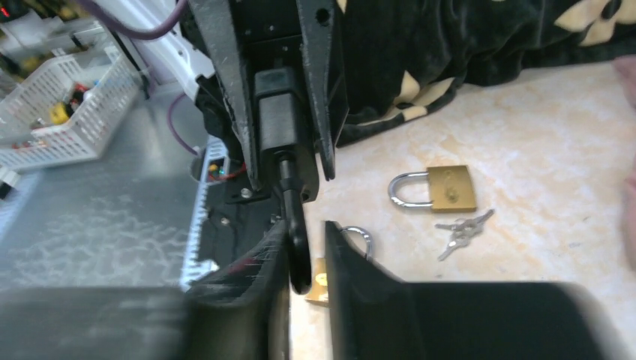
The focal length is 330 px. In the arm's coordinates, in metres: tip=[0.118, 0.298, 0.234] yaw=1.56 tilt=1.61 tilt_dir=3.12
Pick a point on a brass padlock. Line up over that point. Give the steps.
Brass padlock: at (451, 190)
Spot straight below the gripper: (309, 227)
Error right in the picture ≈ 0.134 m
Error up in the picture ≈ 0.170 m
Picture right, in the arm's axes = (cos(yaw), sin(yaw)) = (cos(1.56), sin(1.56)) = (0.011, 1.000)
Picture up, in the arm's axes = (-sin(yaw), cos(yaw)) = (-1.000, 0.011)
Move = error right * picture right + error up * picture up = 0.134 * (0.011, 1.000) + 0.170 * (-1.000, 0.011) = (-0.169, 0.136) m
Target = tip + move = (0.118, 0.298) + (-0.169, 0.136) = (-0.051, 0.434) m
Length of the move = sqrt((-0.169)^2 + 0.136^2) = 0.217 m
Lined up before moving (within 0.02 m)? 0.217 >= 0.02, so no
